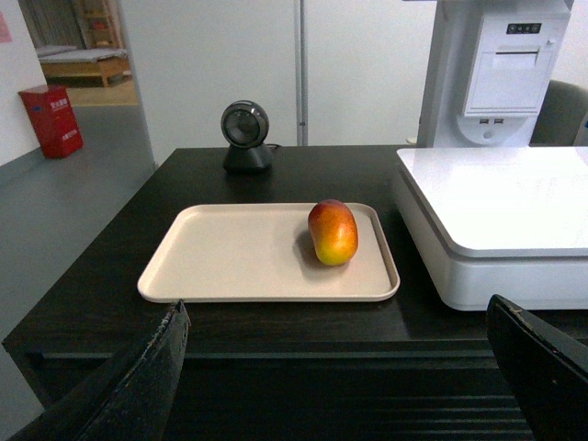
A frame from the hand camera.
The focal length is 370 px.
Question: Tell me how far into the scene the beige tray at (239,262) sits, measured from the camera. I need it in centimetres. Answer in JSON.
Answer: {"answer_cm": 47.8}

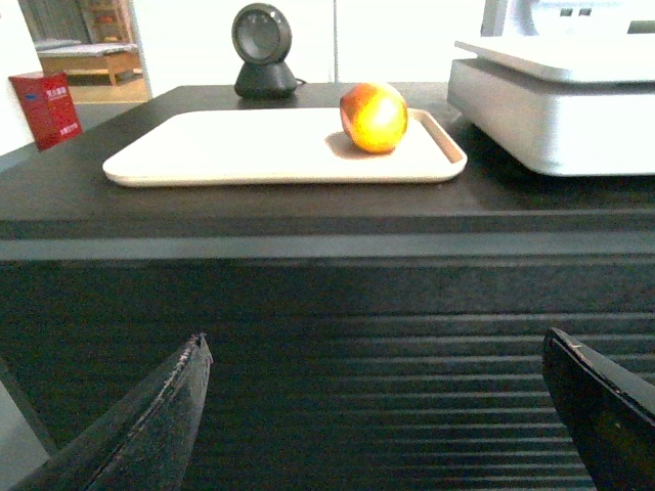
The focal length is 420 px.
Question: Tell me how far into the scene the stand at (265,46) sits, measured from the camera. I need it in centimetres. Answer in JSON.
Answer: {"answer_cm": 64.0}

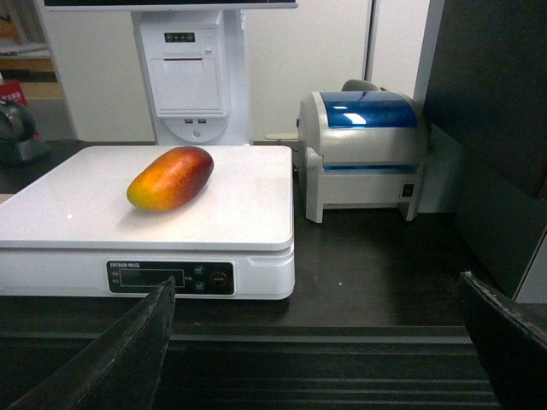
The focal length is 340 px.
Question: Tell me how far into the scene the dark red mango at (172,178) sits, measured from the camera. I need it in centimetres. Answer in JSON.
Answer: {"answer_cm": 37.3}

